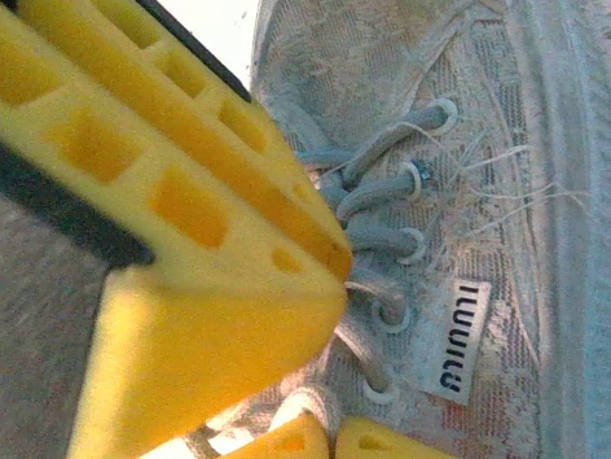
Which has the larger distance to the camera, the surface at (386, 223) or the surface at (282, 420)?
[A] the surface at (386, 223)
[B] the surface at (282, 420)
Answer: A
What's the range from the camera to the shoe at (493, 135)?
[A] 10.8 cm
[B] 36.1 cm
[C] 19.8 cm
Answer: A
The surface at (495, 178) and the surface at (275, 91): which is further from the camera?
[A] the surface at (275, 91)
[B] the surface at (495, 178)
Answer: A
If I'm looking through this camera, how far away is the surface at (449, 234)?
[A] 10.9 cm
[B] 16.9 cm
Answer: A
Is the surface at (404, 402) less than 7 cm away from where the picture was taken?
[A] Yes
[B] No
Answer: B
Where along the depth axis is the surface at (429, 228), counting from the camera?
[A] 11.2 cm
[B] 34.2 cm
[C] 19.5 cm
[D] 60.0 cm
Answer: A
